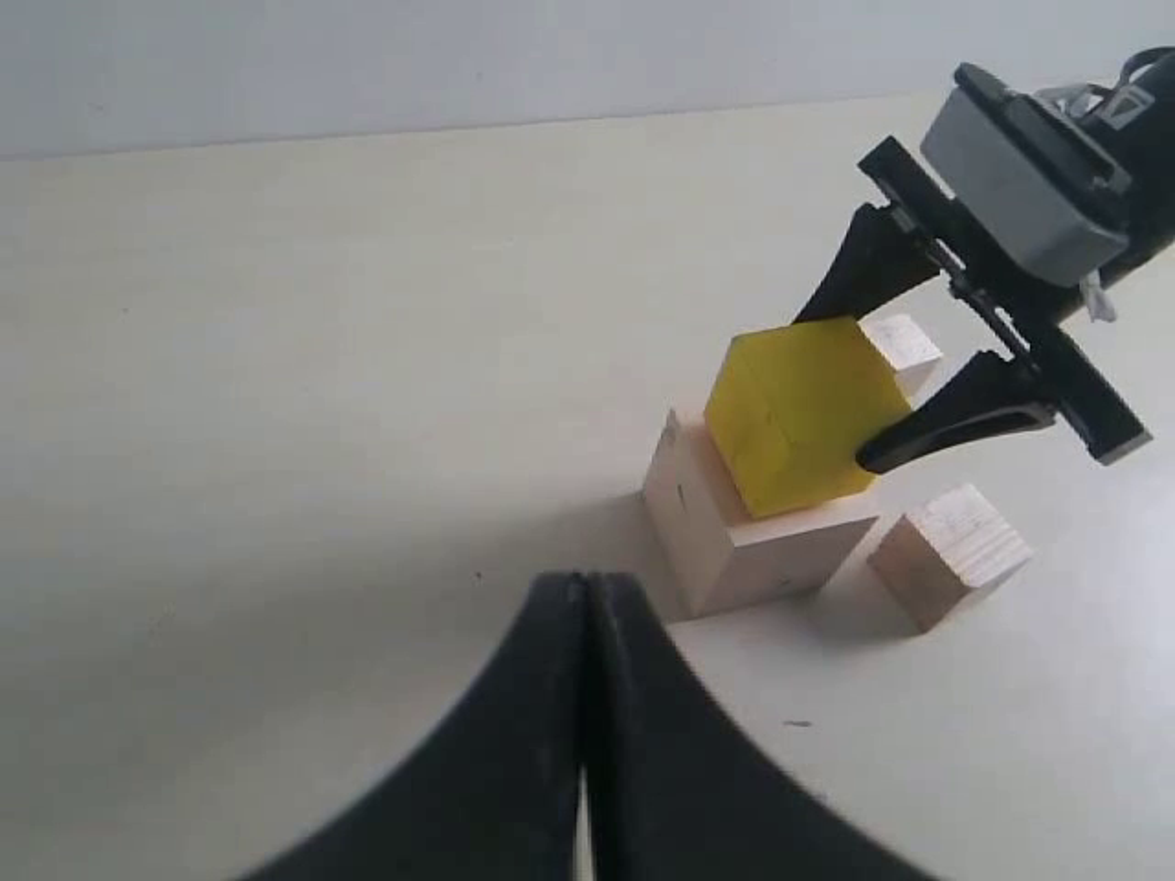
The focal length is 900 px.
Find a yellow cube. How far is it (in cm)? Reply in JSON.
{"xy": [805, 393], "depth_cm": 38.1}
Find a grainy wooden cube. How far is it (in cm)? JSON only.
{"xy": [731, 560], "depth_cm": 41.5}
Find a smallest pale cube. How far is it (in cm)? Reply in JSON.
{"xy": [948, 551], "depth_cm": 45.6}
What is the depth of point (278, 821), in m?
0.379
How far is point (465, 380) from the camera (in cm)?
53.8
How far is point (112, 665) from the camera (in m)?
0.407
